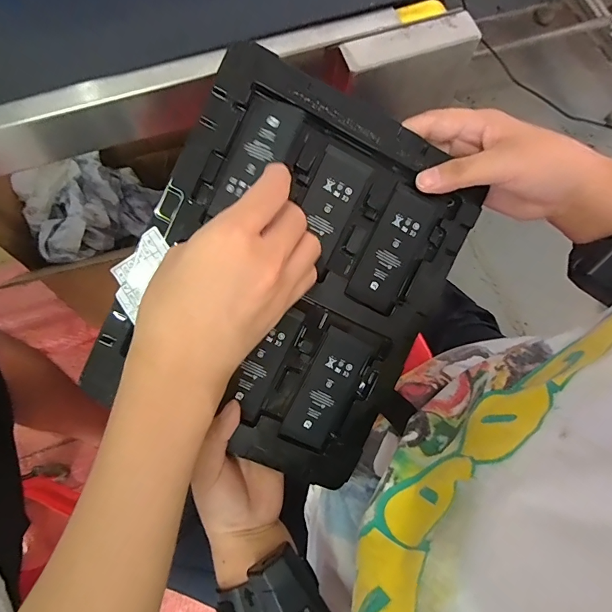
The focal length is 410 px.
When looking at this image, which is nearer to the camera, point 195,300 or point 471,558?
point 471,558

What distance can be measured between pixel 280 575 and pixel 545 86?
179.9 centimetres

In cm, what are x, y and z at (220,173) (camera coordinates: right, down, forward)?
(-6.3, -9.5, 29.6)

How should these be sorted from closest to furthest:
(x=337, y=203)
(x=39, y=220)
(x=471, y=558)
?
(x=471, y=558) → (x=337, y=203) → (x=39, y=220)

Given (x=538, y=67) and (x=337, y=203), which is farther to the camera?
(x=538, y=67)

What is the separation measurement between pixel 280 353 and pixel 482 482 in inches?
6.32

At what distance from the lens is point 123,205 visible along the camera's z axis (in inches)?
31.86

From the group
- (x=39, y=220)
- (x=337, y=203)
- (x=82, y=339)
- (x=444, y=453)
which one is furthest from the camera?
(x=82, y=339)

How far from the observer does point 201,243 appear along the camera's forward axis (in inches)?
8.20

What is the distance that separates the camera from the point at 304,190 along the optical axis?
0.307 m

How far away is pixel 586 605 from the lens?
0.137 meters

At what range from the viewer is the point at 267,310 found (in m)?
0.230

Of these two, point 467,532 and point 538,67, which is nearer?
point 467,532

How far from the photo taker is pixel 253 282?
0.709 ft

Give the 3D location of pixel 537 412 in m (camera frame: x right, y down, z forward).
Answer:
(0.123, 0.058, 0.221)

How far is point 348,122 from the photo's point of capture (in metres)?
0.304

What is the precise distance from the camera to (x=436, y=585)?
0.174 m

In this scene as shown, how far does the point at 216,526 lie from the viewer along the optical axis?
0.284 m

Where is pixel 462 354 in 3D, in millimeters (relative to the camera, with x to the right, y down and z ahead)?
(143, 46, 378)

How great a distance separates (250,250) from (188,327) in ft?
0.169

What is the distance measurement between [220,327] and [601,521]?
18.2cm

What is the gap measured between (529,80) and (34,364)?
5.673ft

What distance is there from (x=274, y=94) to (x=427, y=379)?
26.1 cm
